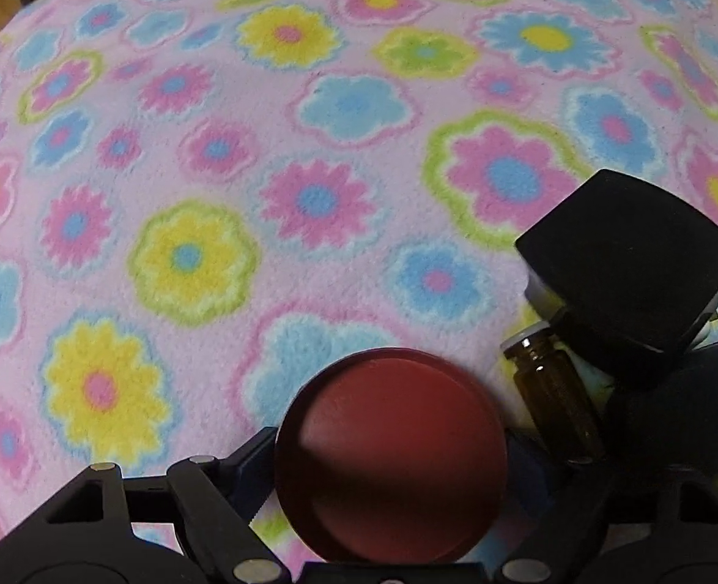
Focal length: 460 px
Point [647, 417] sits 12.3 cm from the camera.
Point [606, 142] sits 18.4 cm from the camera.
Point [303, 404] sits 13.0 cm from the camera.
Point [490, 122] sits 19.3 cm from the camera.
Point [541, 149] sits 18.6 cm from the camera.
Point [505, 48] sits 21.4 cm from the camera.
